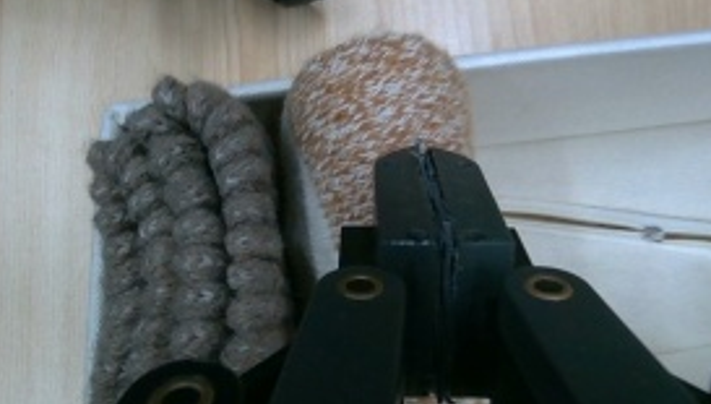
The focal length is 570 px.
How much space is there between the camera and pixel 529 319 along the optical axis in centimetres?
6.8

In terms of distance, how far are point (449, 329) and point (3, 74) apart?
0.256m

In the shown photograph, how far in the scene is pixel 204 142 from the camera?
5.78 inches

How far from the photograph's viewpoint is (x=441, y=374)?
3.39 inches

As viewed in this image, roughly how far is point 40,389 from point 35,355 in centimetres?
1.4

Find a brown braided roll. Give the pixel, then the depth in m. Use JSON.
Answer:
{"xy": [178, 238], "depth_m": 0.142}

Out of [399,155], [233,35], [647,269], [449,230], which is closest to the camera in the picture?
[449,230]

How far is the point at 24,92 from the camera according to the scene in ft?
0.838

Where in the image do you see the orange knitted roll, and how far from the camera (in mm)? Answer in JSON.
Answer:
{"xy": [378, 115], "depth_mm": 121}

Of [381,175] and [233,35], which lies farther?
[233,35]

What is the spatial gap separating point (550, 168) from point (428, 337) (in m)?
0.175

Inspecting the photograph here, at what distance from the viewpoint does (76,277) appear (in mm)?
244

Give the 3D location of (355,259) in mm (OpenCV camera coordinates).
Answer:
(0, 9, 90)

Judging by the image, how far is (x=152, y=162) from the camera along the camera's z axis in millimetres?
147

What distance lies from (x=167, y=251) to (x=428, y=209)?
7.9cm

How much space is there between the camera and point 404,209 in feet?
0.295

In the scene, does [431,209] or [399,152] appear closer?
[431,209]

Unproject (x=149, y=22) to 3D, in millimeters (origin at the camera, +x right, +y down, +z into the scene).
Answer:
(-95, -84, 259)

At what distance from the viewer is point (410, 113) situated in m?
0.121
